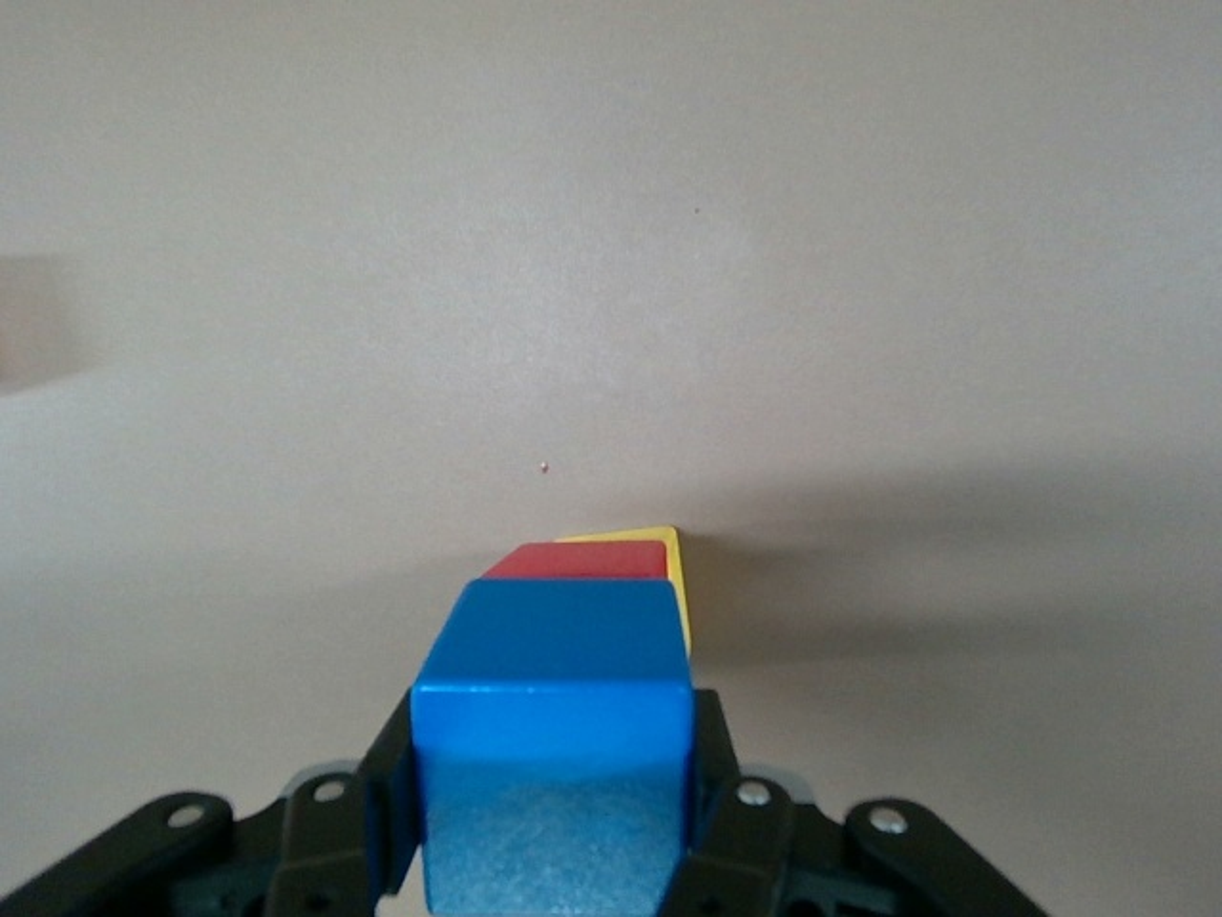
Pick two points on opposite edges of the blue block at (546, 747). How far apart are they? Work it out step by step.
Physical size ≈ 4.5 cm
Endpoints: (414, 746), (689, 749)
Size in the image = √((689 - 414)² + (749 - 746)²) = 275 px
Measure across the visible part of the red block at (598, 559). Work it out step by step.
Physical size ≈ 5.0 cm
Endpoints: (503, 559), (665, 559)
Size in the image = 665 - 503 = 162 px
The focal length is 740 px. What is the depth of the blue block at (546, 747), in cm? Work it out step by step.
Distance from the camera = focal length · physical size / size in the image = 740 · 4.5 / 275 = 12.1 cm
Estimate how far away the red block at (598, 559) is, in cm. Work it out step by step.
Distance from the camera = focal length · physical size / size in the image = 740 · 5.0 / 162 = 22.8 cm
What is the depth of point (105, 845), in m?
0.102
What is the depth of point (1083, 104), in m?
0.253
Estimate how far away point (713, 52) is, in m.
0.266
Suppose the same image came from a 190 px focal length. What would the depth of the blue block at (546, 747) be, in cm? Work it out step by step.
Distance from the camera = focal length · physical size / size in the image = 190 · 4.5 / 275 = 3.1 cm
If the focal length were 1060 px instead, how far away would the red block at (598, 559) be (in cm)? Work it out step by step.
Distance from the camera = focal length · physical size / size in the image = 1060 · 5.0 / 162 = 32.7 cm
